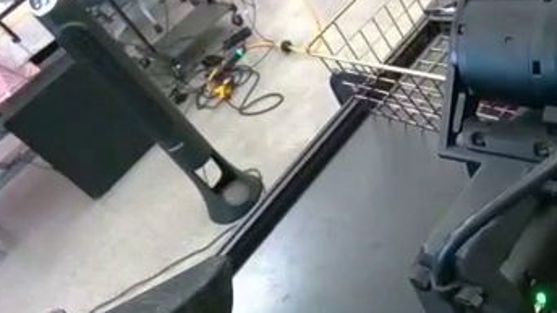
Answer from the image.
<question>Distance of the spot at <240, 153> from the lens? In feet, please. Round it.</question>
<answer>8</answer>
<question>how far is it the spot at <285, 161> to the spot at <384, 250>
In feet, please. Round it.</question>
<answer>6</answer>
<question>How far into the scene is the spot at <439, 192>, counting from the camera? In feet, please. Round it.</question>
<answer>2</answer>
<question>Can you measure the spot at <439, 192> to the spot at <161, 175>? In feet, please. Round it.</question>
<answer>8</answer>
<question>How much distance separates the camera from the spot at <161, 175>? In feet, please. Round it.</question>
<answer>9</answer>
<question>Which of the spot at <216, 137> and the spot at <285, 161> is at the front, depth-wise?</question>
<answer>spot at <285, 161></answer>
